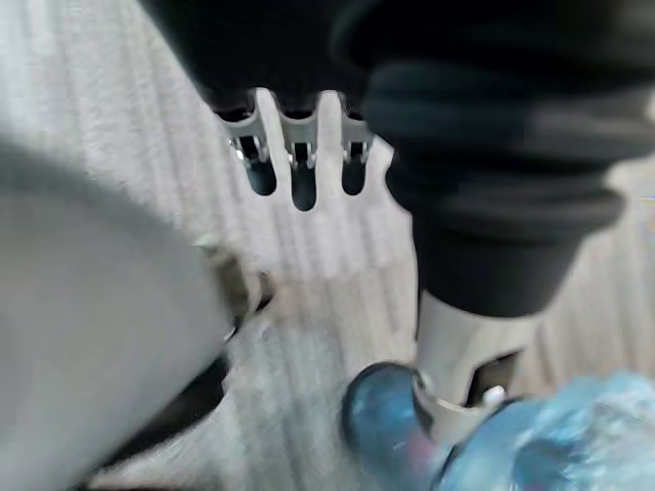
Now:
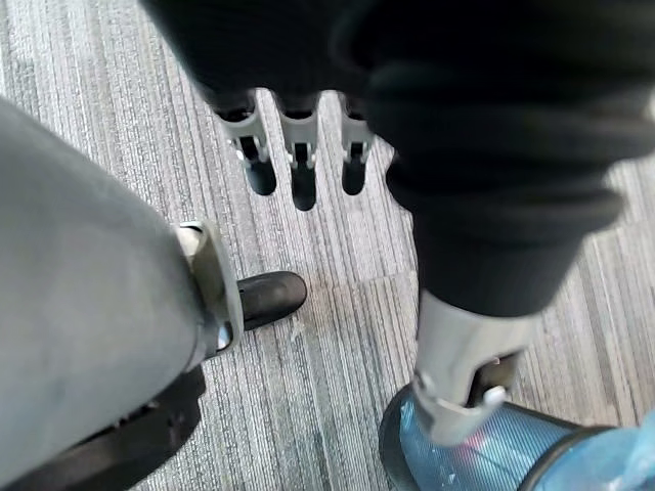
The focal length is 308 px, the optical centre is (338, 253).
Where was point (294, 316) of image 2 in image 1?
[262, 311]
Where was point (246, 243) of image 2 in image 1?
hidden
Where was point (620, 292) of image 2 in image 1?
hidden
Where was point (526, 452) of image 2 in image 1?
hidden
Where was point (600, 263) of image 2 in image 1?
hidden
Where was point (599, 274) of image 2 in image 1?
hidden
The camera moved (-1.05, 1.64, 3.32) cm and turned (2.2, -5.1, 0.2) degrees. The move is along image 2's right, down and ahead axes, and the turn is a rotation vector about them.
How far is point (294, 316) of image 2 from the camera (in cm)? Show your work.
In image 1: (262, 311)
Lens distortion: small
Corrected for the turn = (262, 311) rotated by (-2.2, 5.1, -0.2) degrees = (290, 322)
Parallax in y = 322 - 316 = 6 px, too small to triangulate
Depth ~ 42.6 cm
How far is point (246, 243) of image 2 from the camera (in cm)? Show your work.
In image 1: hidden, so can't triangulate
Depth ~ 42.0 cm
